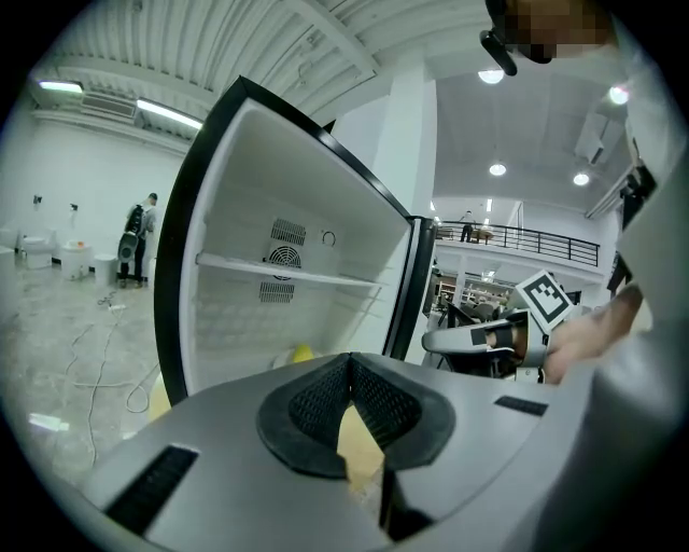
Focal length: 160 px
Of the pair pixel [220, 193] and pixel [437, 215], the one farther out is pixel [437, 215].
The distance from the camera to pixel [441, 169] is 4022 millimeters.
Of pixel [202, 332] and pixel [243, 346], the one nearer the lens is pixel [202, 332].
